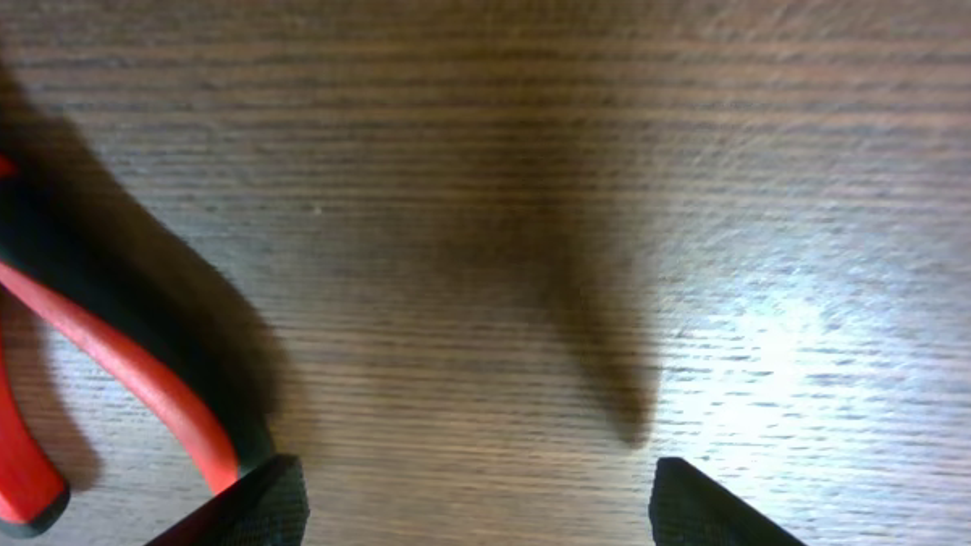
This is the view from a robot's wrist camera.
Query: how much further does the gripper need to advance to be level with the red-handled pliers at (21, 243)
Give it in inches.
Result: 0.3 in
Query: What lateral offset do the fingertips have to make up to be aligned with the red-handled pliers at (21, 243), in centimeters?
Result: left 7.3 cm
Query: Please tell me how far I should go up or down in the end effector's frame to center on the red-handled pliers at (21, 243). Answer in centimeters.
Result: up 4.3 cm
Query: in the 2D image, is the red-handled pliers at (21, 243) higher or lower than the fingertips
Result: higher
